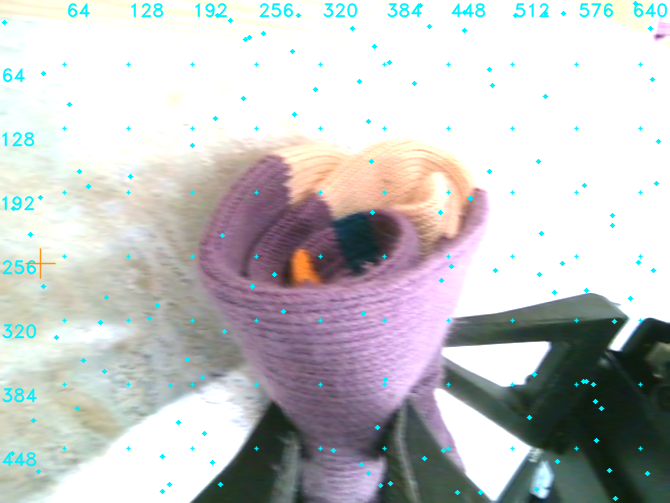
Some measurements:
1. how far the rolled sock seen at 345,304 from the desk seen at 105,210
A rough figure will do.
Around 0.05 metres.
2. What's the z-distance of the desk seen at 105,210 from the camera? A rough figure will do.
Around 0.08 metres.
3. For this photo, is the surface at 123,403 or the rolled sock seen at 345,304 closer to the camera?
The rolled sock seen at 345,304.
